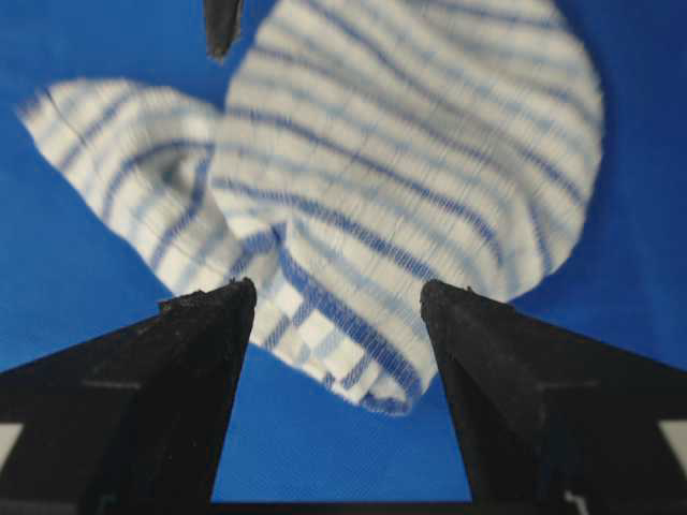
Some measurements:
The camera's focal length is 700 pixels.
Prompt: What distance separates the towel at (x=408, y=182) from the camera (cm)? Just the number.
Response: 27

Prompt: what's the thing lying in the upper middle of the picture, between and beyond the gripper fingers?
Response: it's a crumpled striped cloth, like a kitchen towel.

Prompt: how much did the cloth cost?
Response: i can't tell what the cloth cost from a photo.

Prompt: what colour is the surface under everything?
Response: deep blue

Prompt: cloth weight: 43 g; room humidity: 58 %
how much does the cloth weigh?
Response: 43 g

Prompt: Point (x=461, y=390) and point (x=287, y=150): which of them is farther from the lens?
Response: point (x=287, y=150)

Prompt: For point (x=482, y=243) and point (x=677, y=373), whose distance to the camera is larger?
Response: point (x=482, y=243)

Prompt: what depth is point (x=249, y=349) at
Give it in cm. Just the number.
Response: 27

